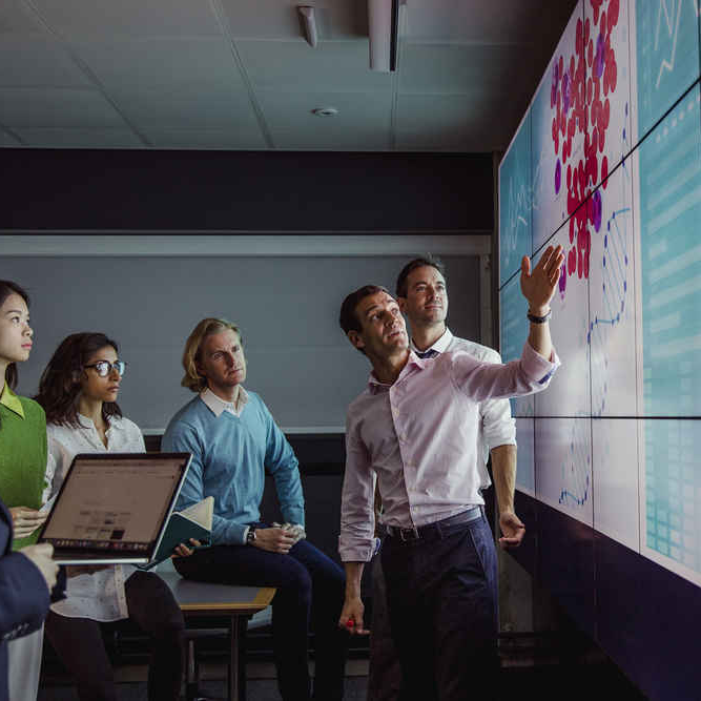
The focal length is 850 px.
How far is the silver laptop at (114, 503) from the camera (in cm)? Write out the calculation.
Opposite edges: (39, 541), (189, 455)
True size ≈ 34.2 cm
Size in pixels = √((189 - 39)² + (541 - 455)²) = 173 px
Depth = focal length · true size / size in pixels = 850 · 34.2 / 173 = 168.0 cm
